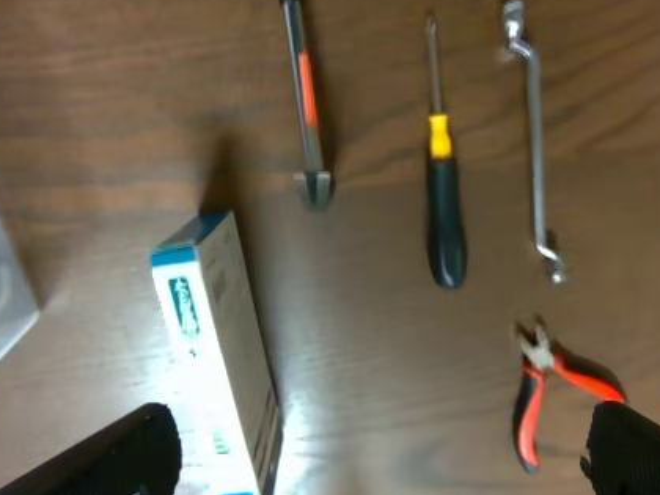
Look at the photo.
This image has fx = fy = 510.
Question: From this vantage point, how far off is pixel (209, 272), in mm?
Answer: 229 millimeters.

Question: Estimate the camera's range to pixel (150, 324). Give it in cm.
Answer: That's 30.6 centimeters.

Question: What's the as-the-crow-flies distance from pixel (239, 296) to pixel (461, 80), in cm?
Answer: About 16.9 centimeters, straight-line.

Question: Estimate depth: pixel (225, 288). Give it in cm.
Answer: Roughly 25.1 centimeters from the viewpoint.

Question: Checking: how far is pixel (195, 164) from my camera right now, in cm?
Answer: Close to 28.4 centimeters.

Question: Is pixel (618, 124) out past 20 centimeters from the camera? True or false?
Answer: True

